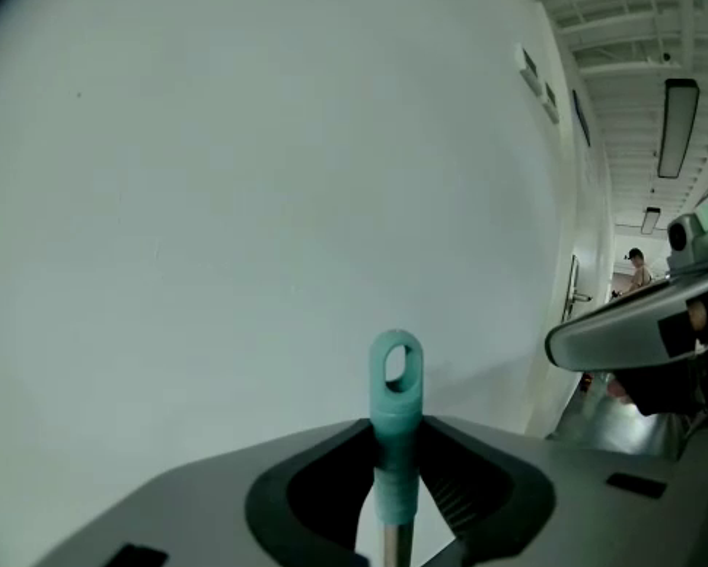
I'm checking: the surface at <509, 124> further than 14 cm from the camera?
yes
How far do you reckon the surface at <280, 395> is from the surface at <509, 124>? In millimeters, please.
It's about 436 mm.
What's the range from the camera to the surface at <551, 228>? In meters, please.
It's 0.362 m away.
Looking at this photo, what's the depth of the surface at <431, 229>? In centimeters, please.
Roughly 19.1 cm.
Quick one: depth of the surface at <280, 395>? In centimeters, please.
The depth is 14.0 cm.
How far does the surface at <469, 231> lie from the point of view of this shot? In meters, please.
That's 0.218 m.
